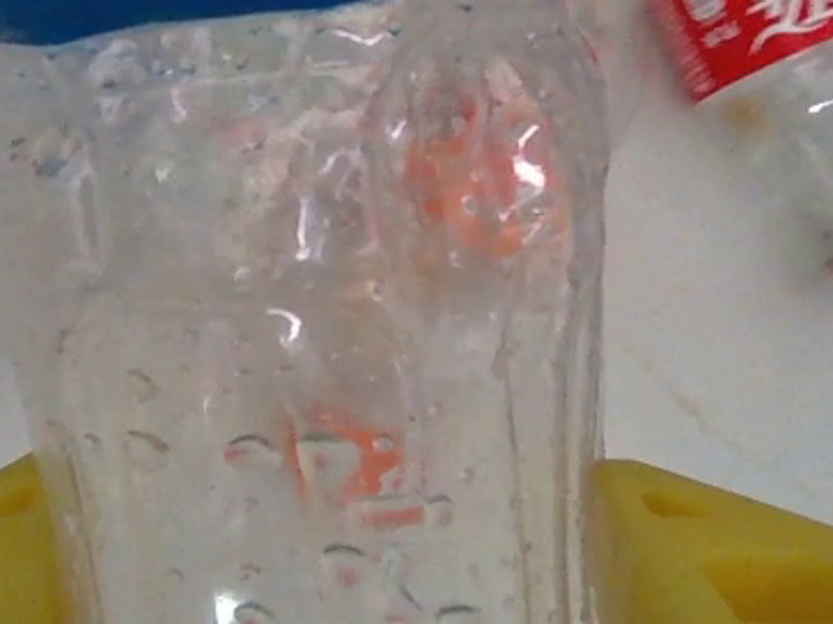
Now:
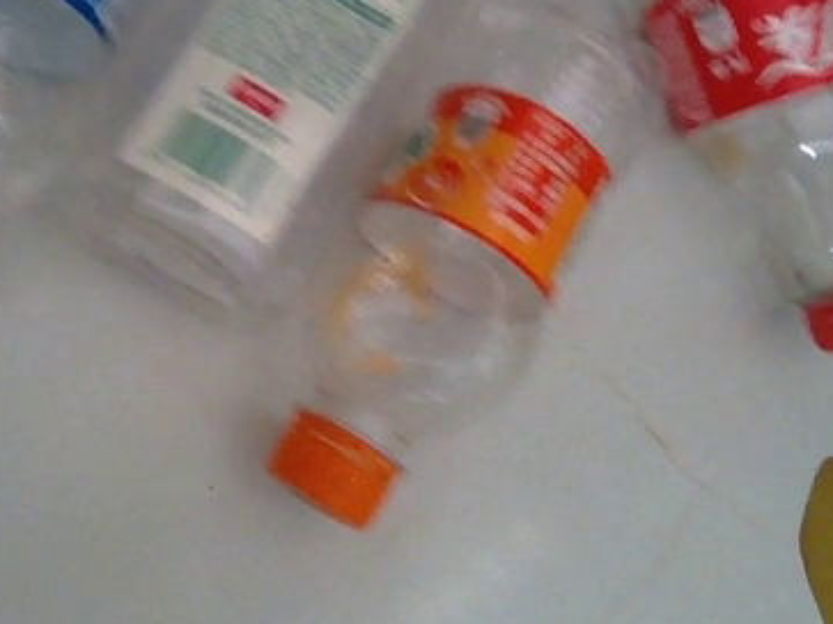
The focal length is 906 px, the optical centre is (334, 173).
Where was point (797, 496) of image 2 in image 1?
out of view
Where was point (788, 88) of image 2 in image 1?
[781, 52]
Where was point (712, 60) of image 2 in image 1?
[705, 32]
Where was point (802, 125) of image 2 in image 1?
[806, 85]
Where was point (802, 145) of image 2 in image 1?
[810, 105]
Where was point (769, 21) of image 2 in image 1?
out of view
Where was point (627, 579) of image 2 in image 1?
hidden
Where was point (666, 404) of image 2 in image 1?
[697, 373]
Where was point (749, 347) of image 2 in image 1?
[786, 310]
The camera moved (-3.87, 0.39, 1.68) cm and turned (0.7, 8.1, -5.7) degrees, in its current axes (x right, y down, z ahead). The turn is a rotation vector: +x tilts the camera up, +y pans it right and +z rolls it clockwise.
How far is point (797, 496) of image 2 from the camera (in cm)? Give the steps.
In image 1: out of view, so can't triangulate
Depth: about 30.4 cm
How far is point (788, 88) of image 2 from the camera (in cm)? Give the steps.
In image 1: (781, 52)
Lens distortion: small
Without the rotation = (781, 52) rotated by (-0.7, -8.1, 5.7) degrees = (639, 106)
Shift in x = 639 - 788 = -149 px
Pixels from centre = 639 - 334 = 305 px
Depth = (focal length * move right - pixels from centre * move ahead) / shift = (906 * (-3.87) - 305 * 1.68) / (-149) = (-3506.22 - 512.4) / (-149) = -4018.62 / (-149) = 27.0 cm
